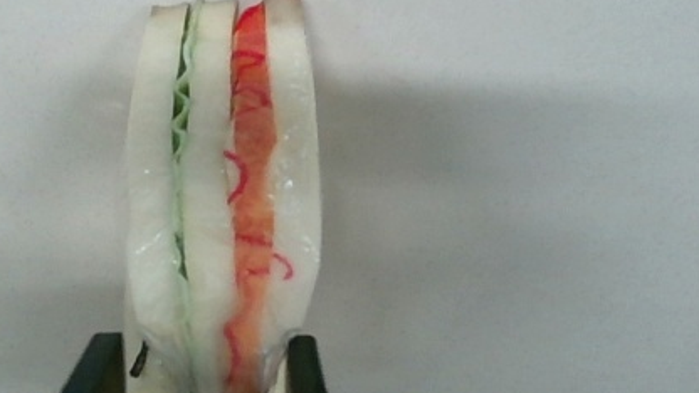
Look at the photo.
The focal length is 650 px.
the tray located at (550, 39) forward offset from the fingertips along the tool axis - 5.5cm
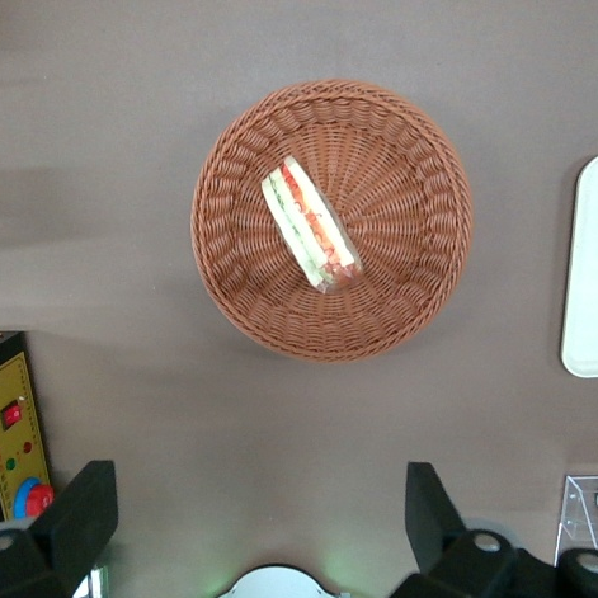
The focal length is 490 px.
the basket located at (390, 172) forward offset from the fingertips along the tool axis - 40.0cm
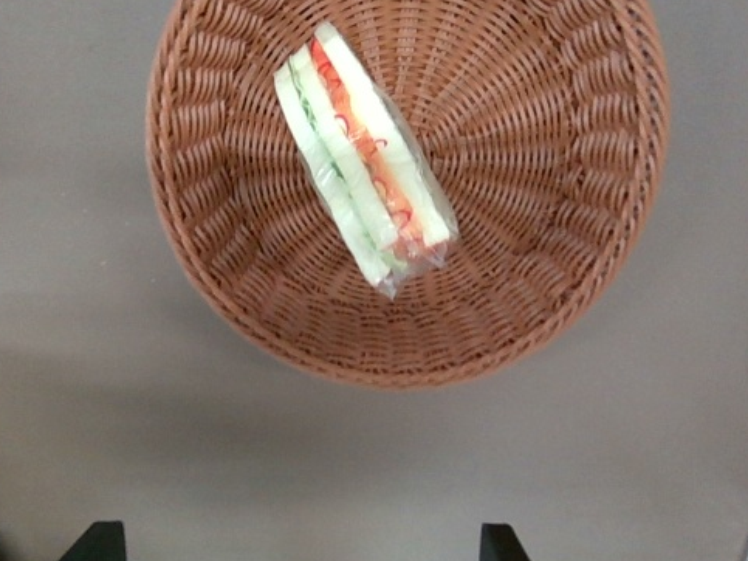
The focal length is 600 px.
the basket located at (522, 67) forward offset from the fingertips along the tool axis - 22.1cm
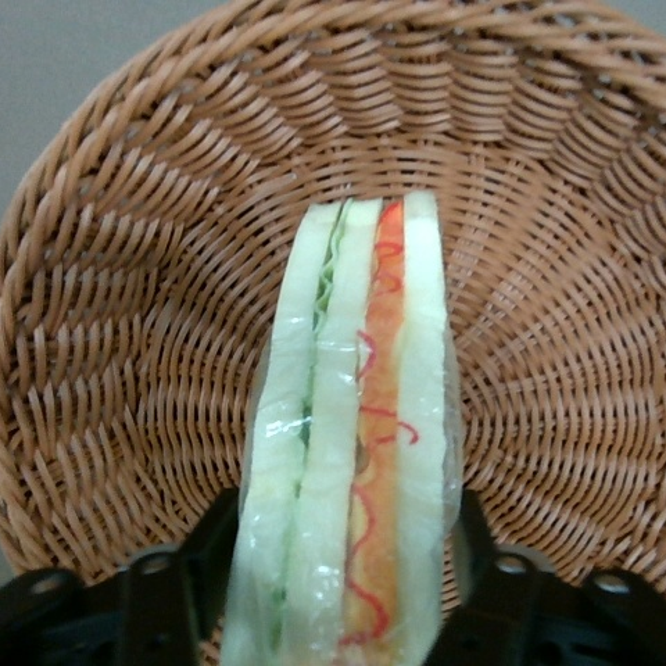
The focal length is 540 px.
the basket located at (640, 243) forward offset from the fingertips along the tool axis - 5.0cm
